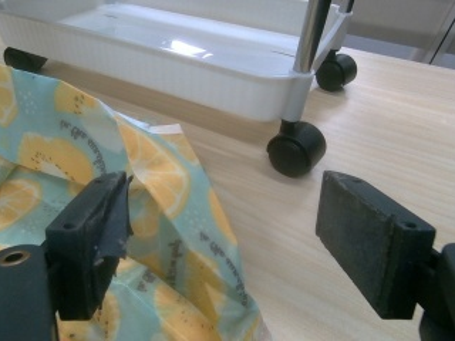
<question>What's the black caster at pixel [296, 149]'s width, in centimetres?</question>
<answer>I'd estimate 3.6 cm.</answer>
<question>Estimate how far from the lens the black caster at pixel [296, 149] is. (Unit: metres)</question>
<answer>Maybe 0.217 m.</answer>
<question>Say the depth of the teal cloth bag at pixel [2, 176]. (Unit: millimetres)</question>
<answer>I'd say 214 mm.</answer>
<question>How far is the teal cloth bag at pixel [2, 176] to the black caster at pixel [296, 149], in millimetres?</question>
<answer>About 206 mm, straight-line.</answer>
